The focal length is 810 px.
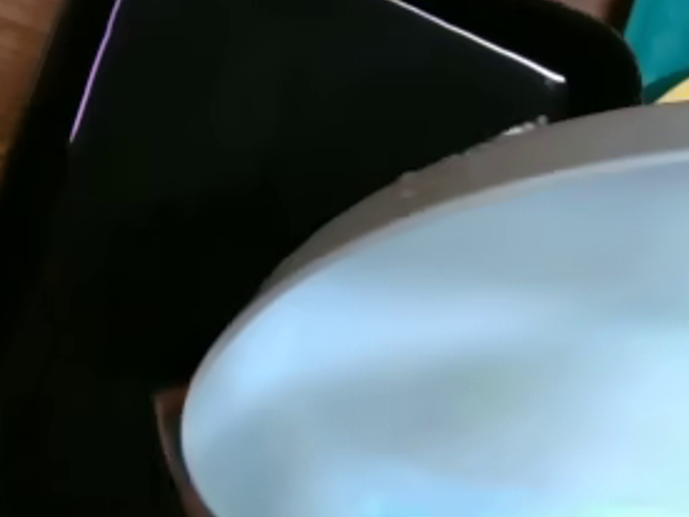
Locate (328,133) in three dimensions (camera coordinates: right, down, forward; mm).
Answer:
(-5, -45, 292)

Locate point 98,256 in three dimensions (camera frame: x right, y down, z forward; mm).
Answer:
(-84, -1, 283)

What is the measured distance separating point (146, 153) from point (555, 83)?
0.152 metres

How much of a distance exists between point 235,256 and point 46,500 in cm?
10.5

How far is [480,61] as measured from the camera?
0.978ft

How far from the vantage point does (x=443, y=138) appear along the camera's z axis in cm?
29.8

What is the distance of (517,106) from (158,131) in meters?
0.131

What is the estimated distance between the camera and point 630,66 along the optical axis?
270 mm

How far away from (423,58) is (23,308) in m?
0.164

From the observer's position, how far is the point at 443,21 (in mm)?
294

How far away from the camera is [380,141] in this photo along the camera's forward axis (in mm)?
295

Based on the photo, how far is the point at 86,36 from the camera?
272 millimetres

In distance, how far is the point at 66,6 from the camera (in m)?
0.247

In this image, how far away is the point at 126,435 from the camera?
0.288 m

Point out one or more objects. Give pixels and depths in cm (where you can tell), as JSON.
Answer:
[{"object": "blue plate", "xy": [665, 378]}, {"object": "black tray", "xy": [215, 103], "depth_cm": 28.5}]
